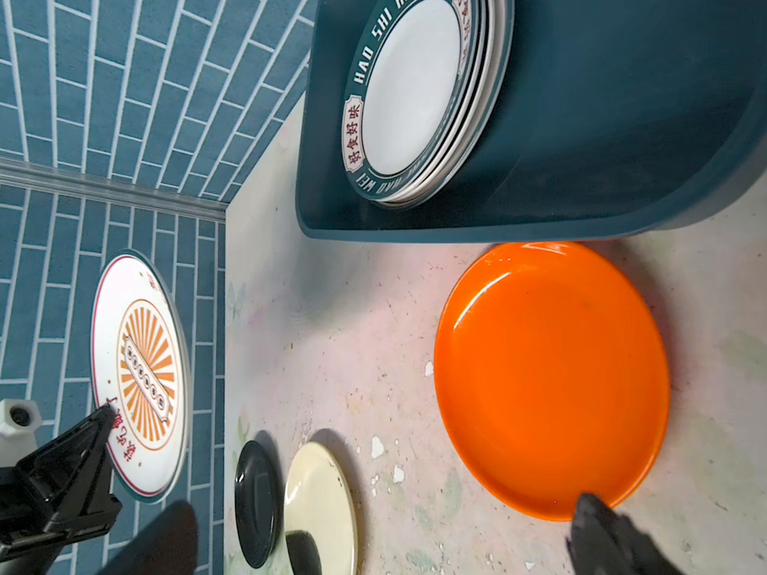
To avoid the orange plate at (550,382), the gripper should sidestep left.
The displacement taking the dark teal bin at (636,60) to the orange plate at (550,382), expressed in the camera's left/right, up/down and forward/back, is 3.6 cm left, 16.9 cm down and 2.3 cm forward.
